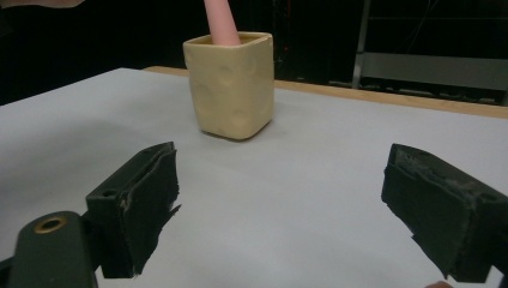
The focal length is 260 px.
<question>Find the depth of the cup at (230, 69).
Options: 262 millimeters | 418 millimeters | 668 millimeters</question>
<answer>262 millimeters</answer>
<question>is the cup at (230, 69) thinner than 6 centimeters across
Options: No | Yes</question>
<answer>No</answer>
